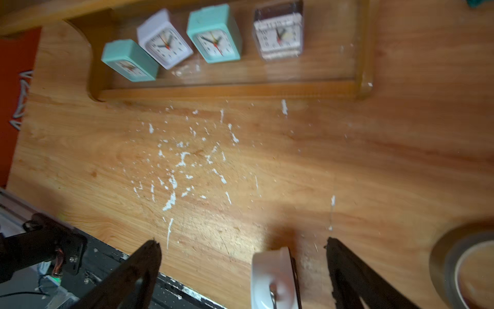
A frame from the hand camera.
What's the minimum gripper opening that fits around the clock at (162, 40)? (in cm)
The real-world width of the clock at (162, 40) is close to 6.2 centimetres.

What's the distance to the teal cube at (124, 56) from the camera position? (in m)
The teal cube at (124, 56) lies at roughly 0.271 metres from the camera.

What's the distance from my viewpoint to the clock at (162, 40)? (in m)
From the lens, the clock at (162, 40) is about 0.268 metres away.

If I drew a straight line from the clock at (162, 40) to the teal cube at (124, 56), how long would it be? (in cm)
The straight-line distance between the clock at (162, 40) and the teal cube at (124, 56) is 6.5 centimetres.

